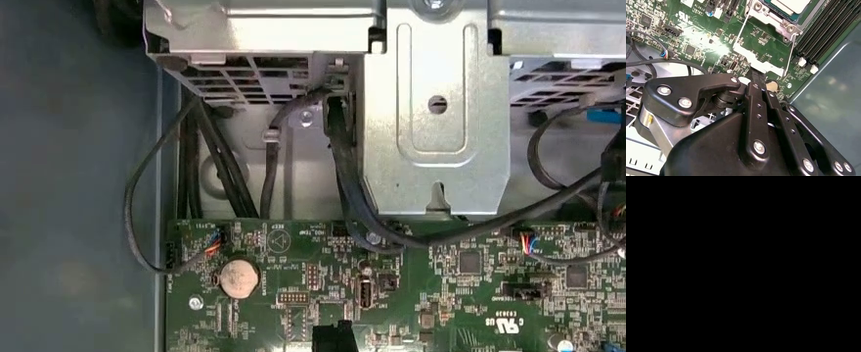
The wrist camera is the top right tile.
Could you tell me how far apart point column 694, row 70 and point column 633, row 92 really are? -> 3.4 inches
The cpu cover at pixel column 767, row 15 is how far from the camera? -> 6.4 inches
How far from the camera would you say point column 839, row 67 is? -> 6.8 inches
